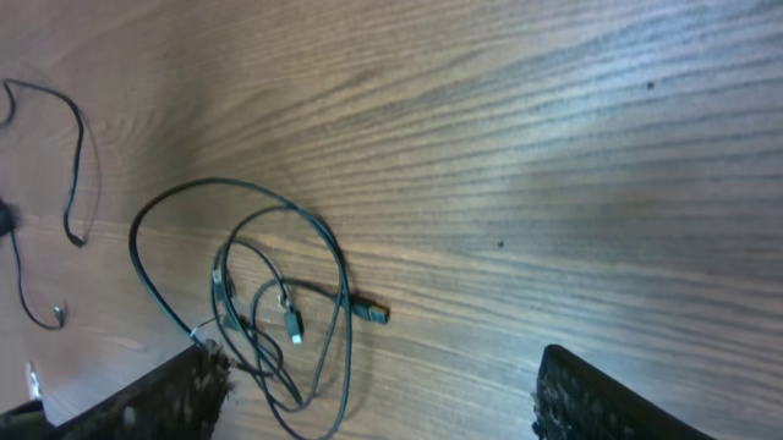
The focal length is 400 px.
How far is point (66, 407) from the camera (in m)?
0.721
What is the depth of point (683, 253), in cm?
19.4
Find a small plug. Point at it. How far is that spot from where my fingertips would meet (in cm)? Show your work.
Where the fingertips would meet: at (387, 363), depth ≈ 9.5 cm
Small plug: at (291, 318), depth ≈ 34.2 cm
Ahead = object depth − fingertip depth = 34.2 − 9.5 = 24.7 cm
Right of the fingertips ≈ -8.3 cm
Down from the fingertips ≈ 5.2 cm
Distance = √(ahead² + right² + down²) = √(24.7² + (-8.3)² + 5.2²) = 26.6 cm
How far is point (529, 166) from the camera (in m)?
0.224
